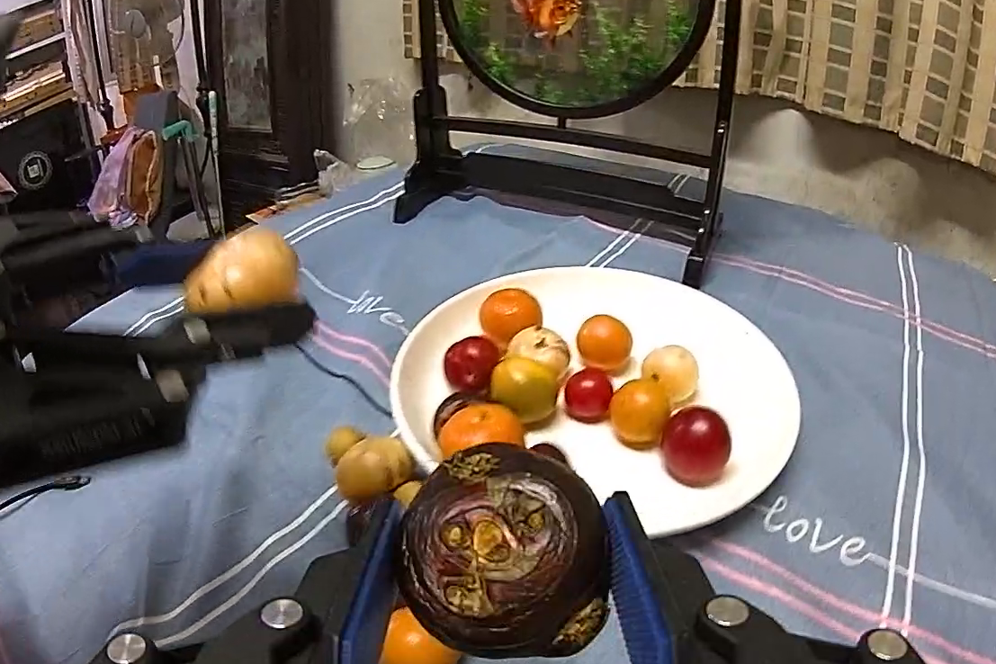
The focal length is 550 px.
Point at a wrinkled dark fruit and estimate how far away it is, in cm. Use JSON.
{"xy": [502, 569], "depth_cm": 9.7}
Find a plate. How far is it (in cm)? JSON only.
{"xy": [747, 382], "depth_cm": 34.4}
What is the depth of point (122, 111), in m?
2.297
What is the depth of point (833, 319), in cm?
41.7
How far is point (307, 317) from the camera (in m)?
0.176
